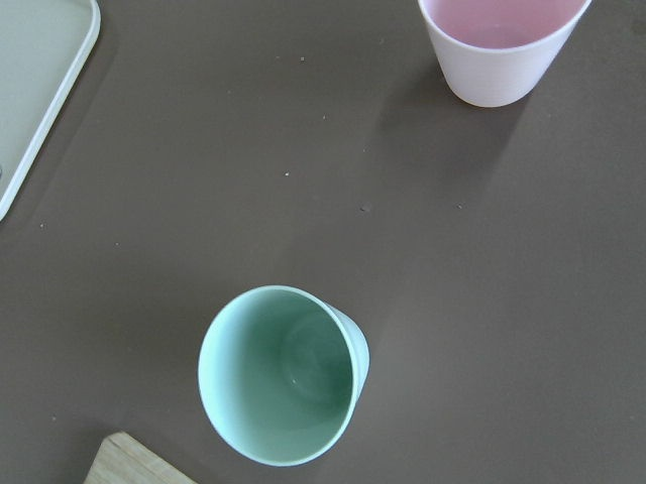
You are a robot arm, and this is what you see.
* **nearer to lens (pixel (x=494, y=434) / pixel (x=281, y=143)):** pixel (x=494, y=434)
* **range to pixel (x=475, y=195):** 10.8in
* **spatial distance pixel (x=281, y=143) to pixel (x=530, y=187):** 6.2in
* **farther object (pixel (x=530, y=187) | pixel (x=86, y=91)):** pixel (x=86, y=91)
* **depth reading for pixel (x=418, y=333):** 10.7in
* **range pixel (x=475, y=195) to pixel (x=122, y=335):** 9.9in
